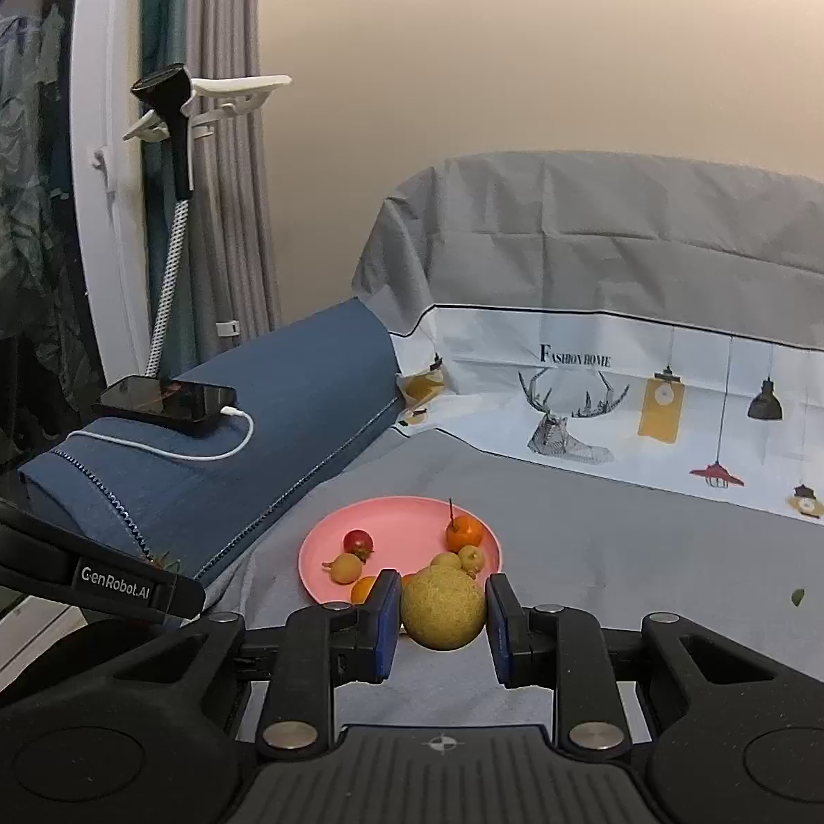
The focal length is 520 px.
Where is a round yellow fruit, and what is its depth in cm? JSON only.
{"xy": [441, 607], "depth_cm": 12.7}
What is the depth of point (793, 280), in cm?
64.3
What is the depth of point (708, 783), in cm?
4.5
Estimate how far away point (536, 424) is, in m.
0.78
